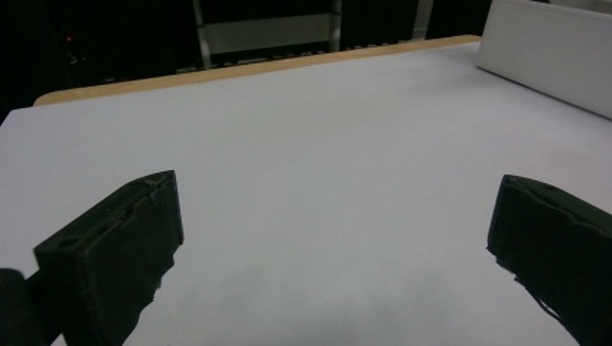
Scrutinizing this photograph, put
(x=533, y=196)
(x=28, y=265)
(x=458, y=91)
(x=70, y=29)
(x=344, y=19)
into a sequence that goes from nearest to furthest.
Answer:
(x=533, y=196) → (x=28, y=265) → (x=458, y=91) → (x=70, y=29) → (x=344, y=19)

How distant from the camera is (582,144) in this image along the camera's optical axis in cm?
29.8

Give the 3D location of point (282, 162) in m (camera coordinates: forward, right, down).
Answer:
(0.269, -0.021, -0.010)

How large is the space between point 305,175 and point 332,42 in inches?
69.20

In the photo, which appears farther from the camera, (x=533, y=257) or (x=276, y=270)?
(x=276, y=270)

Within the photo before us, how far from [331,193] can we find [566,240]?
17.5 centimetres

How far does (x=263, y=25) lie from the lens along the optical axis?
166.6 cm

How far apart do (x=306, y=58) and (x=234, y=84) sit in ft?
0.62

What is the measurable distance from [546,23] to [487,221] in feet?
0.95

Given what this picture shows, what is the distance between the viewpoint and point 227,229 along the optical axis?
8.22 inches

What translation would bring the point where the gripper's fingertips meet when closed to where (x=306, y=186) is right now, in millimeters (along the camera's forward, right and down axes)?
(133, -9, 8)

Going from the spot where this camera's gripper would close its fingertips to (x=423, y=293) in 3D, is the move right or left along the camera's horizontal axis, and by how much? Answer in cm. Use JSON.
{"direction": "right", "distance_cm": 5.6}

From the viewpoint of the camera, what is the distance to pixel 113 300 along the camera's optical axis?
2.39 inches

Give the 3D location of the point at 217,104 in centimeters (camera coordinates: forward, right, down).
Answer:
(35.4, -10.1, -7.8)

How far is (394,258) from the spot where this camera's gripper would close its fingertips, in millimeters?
106

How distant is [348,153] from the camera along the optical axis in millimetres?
281

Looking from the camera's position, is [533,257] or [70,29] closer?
[533,257]

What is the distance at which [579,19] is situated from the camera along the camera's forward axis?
33.1 centimetres

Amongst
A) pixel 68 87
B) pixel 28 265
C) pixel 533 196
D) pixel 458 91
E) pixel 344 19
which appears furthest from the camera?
pixel 344 19

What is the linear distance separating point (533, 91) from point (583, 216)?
1.364 feet

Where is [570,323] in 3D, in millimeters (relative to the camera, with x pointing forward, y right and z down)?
(68, 58, 33)

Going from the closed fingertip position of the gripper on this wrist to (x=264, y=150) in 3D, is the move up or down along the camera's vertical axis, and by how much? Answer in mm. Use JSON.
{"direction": "up", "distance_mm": 23}

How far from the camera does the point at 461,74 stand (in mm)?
438

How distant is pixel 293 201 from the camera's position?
23.2 cm

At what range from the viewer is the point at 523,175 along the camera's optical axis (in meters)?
0.26

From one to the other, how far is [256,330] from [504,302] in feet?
0.44
